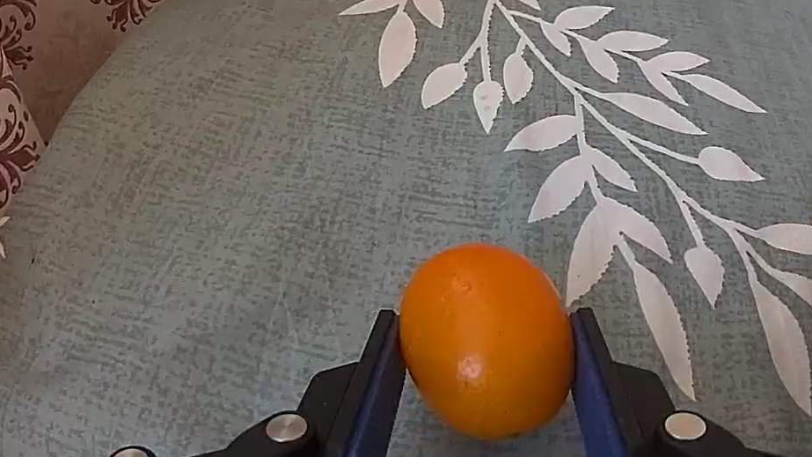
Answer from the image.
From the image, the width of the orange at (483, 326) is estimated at 3 centimetres.
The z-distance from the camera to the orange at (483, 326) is 10 centimetres.
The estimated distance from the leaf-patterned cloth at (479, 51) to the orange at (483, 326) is 17 centimetres.
